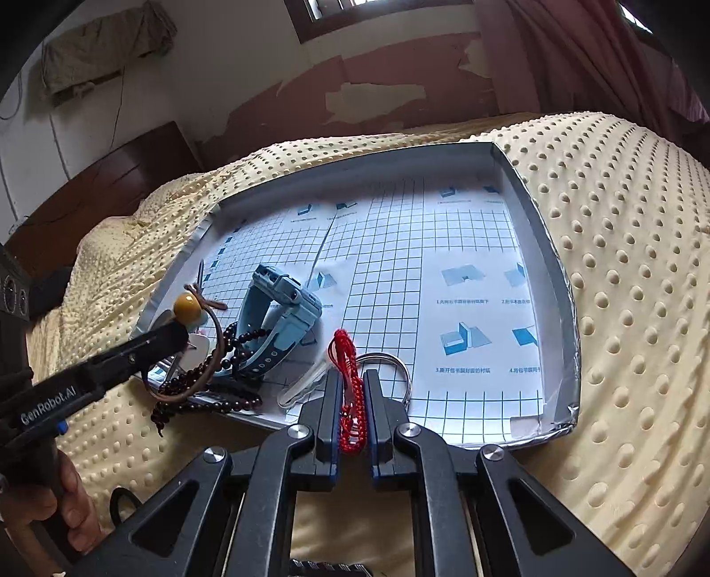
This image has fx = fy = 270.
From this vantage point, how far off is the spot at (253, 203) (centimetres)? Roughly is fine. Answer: around 31 centimetres
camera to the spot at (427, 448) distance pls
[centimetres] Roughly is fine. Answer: around 7 centimetres
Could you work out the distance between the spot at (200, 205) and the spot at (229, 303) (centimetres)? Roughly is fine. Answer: around 33 centimetres
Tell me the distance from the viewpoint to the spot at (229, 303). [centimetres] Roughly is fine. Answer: around 23 centimetres
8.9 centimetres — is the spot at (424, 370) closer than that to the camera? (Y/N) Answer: N
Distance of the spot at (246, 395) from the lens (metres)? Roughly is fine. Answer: around 0.15 metres
